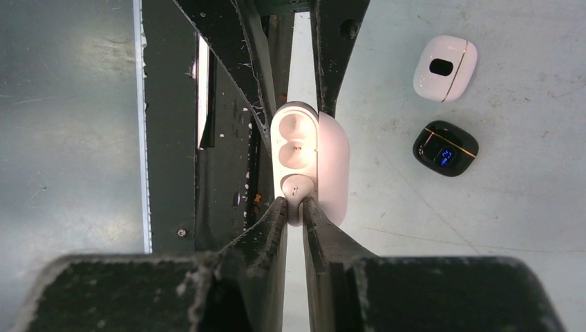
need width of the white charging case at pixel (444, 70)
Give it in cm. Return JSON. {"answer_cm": 4.5}
